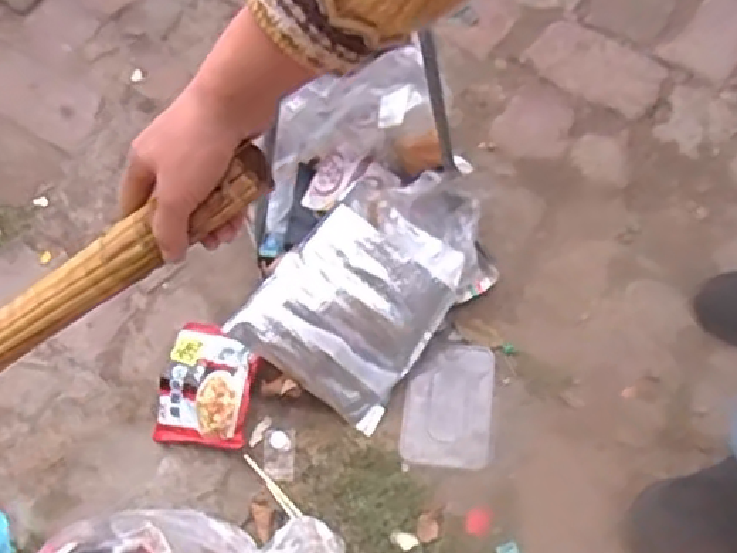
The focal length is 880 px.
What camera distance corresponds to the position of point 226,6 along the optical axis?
1303 mm

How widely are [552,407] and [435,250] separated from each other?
0.244m

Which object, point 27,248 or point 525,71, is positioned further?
point 525,71

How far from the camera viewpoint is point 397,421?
109.4 cm

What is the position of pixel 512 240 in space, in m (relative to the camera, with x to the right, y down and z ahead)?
(0.194, -0.049, 1.188)

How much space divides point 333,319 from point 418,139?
0.274m

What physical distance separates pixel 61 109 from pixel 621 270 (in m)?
0.819

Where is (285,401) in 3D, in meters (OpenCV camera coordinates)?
(-0.105, 0.158, 1.102)

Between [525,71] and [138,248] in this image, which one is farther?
[525,71]

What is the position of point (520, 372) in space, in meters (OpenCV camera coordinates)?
(0.192, 0.120, 1.109)

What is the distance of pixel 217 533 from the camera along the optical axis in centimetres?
96.8

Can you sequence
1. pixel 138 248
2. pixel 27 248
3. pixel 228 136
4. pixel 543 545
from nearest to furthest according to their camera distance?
pixel 228 136 < pixel 138 248 < pixel 543 545 < pixel 27 248

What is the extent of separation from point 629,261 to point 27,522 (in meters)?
0.832

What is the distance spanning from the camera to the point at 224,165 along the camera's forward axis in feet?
1.681

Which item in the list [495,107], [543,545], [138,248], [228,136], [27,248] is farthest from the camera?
[495,107]

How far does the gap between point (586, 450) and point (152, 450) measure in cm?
53.3

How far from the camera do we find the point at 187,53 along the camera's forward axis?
4.238 feet

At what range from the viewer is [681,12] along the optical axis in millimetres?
1349

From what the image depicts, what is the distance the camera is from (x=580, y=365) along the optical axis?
1.117 metres

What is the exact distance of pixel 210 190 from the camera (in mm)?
518

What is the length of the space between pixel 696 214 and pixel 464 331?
1.192 ft

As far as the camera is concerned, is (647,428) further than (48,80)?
No

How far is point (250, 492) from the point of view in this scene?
3.464ft
